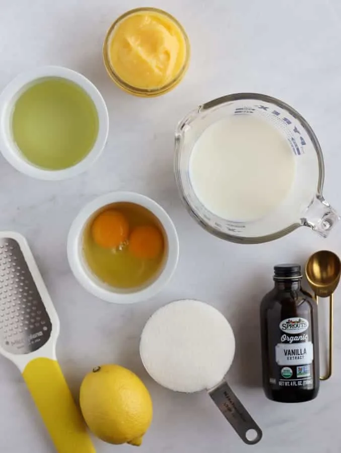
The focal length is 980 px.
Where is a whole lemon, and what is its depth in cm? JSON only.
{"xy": [116, 405], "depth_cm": 77.5}
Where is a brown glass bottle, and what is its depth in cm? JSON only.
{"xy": [289, 338], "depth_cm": 80.3}
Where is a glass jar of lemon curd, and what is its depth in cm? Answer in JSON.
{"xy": [146, 52], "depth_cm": 79.1}
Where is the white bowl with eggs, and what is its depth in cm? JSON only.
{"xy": [100, 284], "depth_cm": 81.1}
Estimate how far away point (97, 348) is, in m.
0.834
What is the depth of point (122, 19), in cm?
79.7
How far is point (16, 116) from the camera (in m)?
0.798
